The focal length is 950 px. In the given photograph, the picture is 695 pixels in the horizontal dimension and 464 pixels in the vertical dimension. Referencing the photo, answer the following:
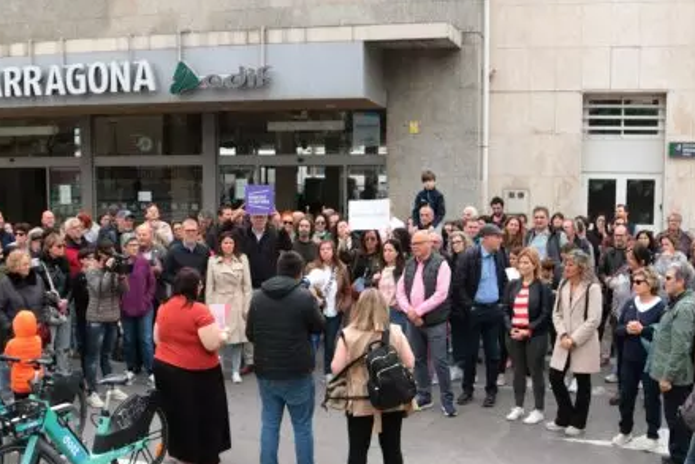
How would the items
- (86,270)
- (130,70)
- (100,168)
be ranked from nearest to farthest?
(86,270) < (130,70) < (100,168)

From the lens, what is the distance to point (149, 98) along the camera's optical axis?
16.4m

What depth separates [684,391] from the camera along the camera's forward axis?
318 inches

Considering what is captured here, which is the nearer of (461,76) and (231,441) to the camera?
(231,441)

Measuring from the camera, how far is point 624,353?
8852mm

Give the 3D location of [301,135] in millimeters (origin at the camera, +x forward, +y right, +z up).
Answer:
(17879, -866, 1807)

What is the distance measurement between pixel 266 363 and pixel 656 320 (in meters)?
3.63

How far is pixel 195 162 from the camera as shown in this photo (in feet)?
60.4

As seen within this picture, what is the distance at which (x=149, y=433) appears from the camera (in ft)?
24.9

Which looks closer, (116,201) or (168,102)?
(168,102)

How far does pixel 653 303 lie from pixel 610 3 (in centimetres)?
911

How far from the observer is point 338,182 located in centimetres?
1778

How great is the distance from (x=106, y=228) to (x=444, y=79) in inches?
268

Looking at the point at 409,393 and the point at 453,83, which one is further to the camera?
the point at 453,83

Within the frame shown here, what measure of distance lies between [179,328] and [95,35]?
11830 millimetres

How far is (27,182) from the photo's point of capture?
1970 centimetres

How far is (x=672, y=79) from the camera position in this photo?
16409 millimetres

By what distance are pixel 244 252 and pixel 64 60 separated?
6411mm

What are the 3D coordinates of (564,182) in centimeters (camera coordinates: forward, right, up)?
(1683, 374, 84)

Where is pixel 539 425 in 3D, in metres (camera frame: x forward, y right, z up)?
(9.63, 1.90, -1.93)

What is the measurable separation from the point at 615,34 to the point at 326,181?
559 centimetres

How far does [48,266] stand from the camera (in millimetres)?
10733

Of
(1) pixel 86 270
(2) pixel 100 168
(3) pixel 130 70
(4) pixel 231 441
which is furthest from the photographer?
(2) pixel 100 168
